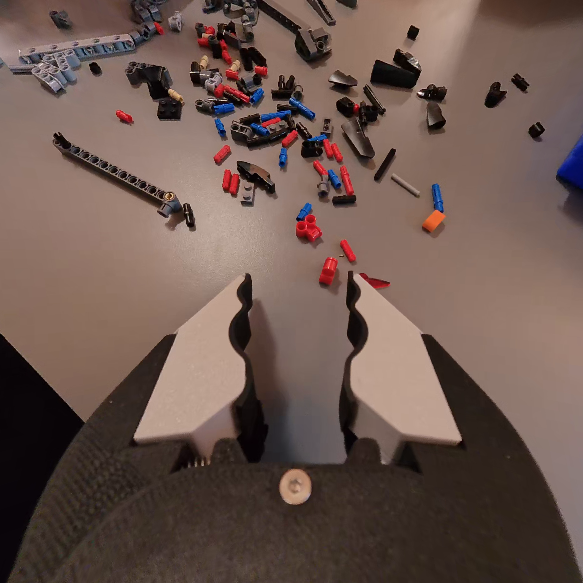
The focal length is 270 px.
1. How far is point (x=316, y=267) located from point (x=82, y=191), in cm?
about 16.8cm
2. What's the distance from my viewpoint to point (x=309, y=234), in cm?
about 17.3cm
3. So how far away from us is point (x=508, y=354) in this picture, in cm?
about 15.4cm
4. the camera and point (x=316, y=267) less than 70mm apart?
no
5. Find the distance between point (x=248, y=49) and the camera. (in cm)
about 24.1cm
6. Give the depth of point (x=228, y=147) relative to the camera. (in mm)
about 202mm
